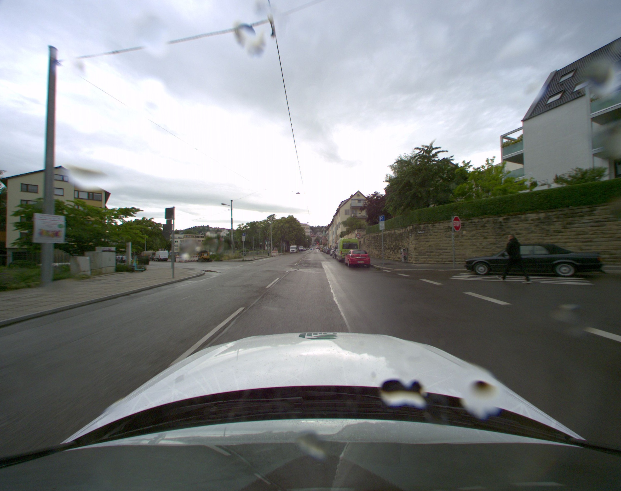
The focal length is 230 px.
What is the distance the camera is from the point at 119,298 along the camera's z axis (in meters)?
7.55

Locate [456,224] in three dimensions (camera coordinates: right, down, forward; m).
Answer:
(8.33, -1.13, 13.73)

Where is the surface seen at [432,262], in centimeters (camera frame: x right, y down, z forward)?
(845, 129, 1671)

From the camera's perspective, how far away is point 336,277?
11.6 meters

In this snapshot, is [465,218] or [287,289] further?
[465,218]

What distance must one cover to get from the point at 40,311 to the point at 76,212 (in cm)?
1389

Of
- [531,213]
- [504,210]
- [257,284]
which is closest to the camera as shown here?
[257,284]

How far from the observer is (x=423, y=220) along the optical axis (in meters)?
17.6

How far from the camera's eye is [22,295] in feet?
25.8

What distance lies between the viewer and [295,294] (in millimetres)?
7422

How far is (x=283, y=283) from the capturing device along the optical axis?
32.3 ft

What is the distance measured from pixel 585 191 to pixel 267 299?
16.7m

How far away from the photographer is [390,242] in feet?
77.1

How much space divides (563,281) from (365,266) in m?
11.5

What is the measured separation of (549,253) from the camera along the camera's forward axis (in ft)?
29.9

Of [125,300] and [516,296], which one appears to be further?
[125,300]

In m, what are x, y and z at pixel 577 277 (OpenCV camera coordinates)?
(9.45, 1.20, 8.36)

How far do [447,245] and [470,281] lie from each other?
823cm

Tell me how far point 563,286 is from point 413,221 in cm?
1219

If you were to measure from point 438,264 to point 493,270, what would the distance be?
5.47 metres

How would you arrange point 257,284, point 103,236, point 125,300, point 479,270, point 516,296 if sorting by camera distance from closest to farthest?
1. point 516,296
2. point 125,300
3. point 257,284
4. point 479,270
5. point 103,236

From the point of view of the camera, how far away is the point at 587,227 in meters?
11.7

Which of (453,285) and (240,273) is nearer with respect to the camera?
(453,285)
